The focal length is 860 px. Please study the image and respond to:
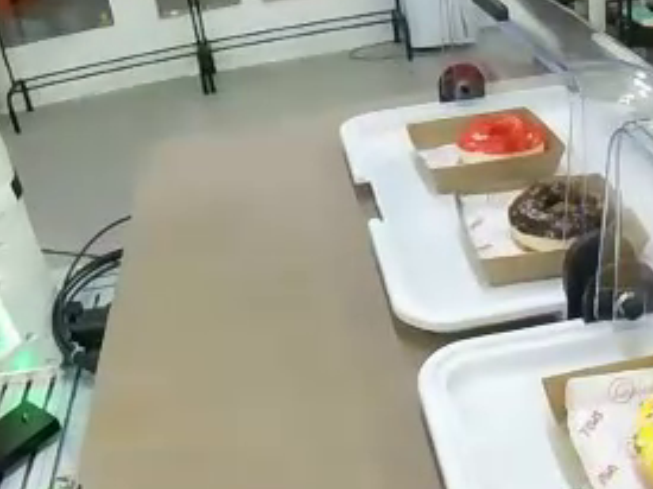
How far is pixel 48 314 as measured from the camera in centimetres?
98.7

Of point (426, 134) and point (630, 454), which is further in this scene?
point (426, 134)

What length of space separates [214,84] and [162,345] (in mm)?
3809

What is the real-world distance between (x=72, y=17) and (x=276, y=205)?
3813 mm

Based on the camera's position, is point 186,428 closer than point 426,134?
Yes

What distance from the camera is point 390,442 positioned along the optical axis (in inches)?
22.03

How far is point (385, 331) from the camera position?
67.3 cm

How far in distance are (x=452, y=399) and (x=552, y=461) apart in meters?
0.08

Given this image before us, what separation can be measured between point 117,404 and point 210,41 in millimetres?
4034

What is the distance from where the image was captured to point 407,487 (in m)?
0.52

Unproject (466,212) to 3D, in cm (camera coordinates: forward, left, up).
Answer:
(80.1, -13.2, 3.0)

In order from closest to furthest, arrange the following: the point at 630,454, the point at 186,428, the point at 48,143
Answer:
the point at 630,454 < the point at 186,428 < the point at 48,143

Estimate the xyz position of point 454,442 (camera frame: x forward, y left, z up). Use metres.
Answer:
(0.515, -0.079, -0.121)

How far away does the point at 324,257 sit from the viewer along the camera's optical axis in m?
0.79

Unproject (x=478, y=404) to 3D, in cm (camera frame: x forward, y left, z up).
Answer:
(56.4, -10.2, -10.7)

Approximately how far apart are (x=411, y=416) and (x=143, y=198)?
0.50 meters

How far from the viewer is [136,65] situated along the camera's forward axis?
14.690ft

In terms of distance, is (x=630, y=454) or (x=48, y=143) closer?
(x=630, y=454)

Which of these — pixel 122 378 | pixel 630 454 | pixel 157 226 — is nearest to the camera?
pixel 630 454

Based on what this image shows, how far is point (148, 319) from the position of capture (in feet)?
2.42

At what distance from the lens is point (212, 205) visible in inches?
36.17

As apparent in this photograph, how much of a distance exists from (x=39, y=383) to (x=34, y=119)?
3.71 m

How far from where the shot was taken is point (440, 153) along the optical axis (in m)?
0.93
